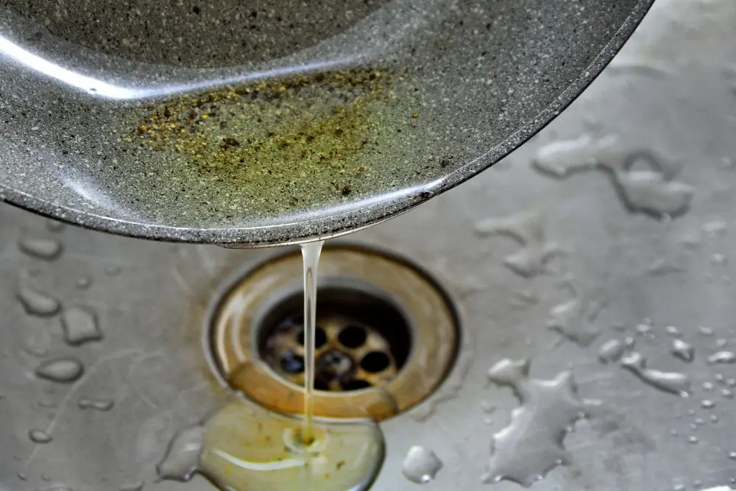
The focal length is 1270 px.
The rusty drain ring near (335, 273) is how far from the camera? Roughly 39.7 centimetres
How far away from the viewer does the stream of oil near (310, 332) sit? Roughly 35.0 centimetres
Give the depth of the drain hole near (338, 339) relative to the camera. Roughly 39.6 centimetres
